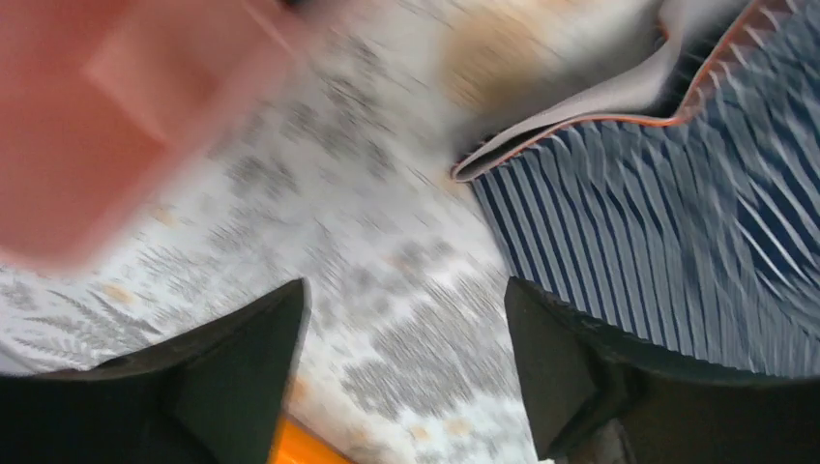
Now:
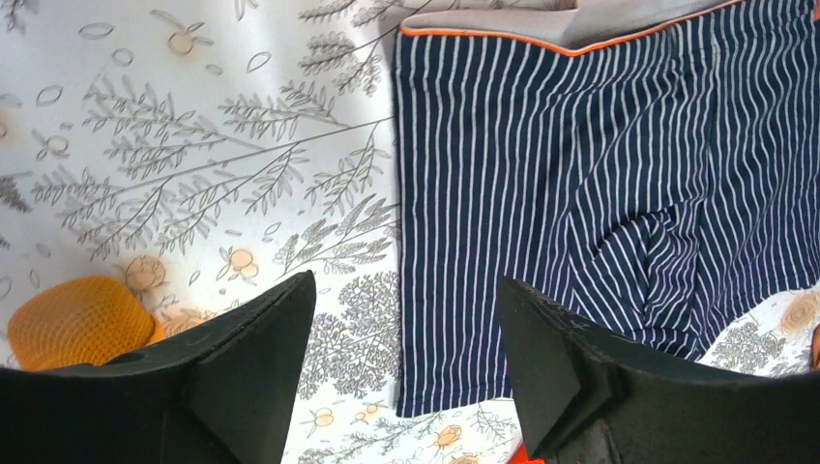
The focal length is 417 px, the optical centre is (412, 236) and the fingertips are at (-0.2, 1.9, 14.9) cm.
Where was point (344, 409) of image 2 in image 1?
[433, 427]
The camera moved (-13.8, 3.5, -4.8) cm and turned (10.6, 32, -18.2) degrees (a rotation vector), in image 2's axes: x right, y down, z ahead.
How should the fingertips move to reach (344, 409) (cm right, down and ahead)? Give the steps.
Same point in image 1: (433, 427)
Lens distortion: small
Without the rotation = (433, 427) rotated by (-10.6, -32, 18.2) degrees = (64, 535)
Parallax in x = 64 - 344 = -280 px
Pixels from centre = 64 - 412 = -348 px
Depth = (focal length × move right - pixels from centre × move ahead) / parallax = (417 × (-13.8) - (-348) × (-4.8)) / (-280) = (-5754.6 - 1670.4) / (-280) = -7425 / (-280) = 26.5 cm
Right of the camera = (x - centre x) × depth / focal length = (344 - 412) × 26.5 / 417 = -4.3 cm
Down from the camera = (y - centre y) × depth / focal length = (409 - 236) × 26.5 / 417 = 11.0 cm
Offset = (right, down, depth) - fingertips = (-4.3, 11.0, 26.5) - (-0.2, 1.9, 14.9) = (-4.1, 9.1, 11.6) cm
Between the fingers? no
